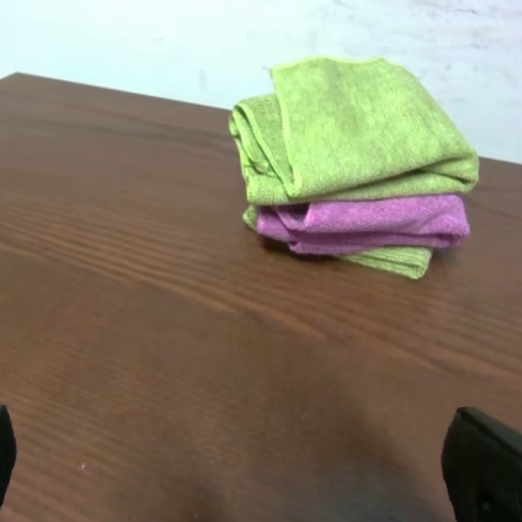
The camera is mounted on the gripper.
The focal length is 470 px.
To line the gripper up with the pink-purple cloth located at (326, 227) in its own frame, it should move 7.0cm to the right and 4.8cm down.
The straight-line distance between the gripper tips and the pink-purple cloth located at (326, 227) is 24.5cm.
